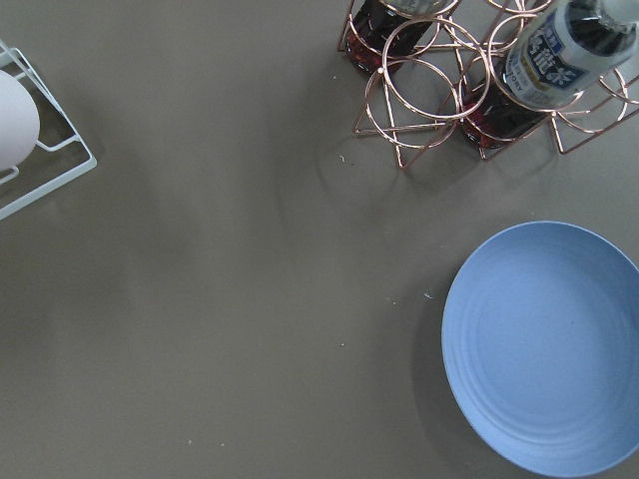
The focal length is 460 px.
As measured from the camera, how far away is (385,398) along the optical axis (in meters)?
0.419

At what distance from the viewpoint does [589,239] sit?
1.472 feet

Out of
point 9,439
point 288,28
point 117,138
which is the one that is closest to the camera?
point 9,439

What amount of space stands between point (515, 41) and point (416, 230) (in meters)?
0.181

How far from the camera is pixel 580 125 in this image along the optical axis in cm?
50.1

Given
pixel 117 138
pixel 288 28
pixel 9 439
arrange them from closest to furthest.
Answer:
pixel 9 439 < pixel 117 138 < pixel 288 28

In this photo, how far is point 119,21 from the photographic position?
45.1 centimetres

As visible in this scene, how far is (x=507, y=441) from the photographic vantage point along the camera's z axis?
16.35 inches

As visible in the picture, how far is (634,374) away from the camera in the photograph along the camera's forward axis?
44.3cm

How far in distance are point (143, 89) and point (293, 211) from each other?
0.184m

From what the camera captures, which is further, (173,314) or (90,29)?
(90,29)

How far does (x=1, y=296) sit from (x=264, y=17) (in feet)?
1.172

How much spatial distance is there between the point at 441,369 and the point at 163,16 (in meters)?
0.435

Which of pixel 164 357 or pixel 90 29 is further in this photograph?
pixel 90 29

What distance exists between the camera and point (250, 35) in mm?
468

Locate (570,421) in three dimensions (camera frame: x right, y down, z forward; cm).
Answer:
(23.4, 16.8, 43.3)

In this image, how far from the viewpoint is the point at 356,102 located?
0.470 m

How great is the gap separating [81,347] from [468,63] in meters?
0.459

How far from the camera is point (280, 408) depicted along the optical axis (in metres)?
0.403

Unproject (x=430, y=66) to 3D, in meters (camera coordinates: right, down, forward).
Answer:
(0.103, -0.163, 0.430)

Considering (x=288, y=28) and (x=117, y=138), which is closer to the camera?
(x=117, y=138)

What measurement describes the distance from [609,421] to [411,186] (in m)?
0.287

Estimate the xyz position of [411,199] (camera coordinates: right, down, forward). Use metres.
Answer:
(0.091, -0.043, 0.459)
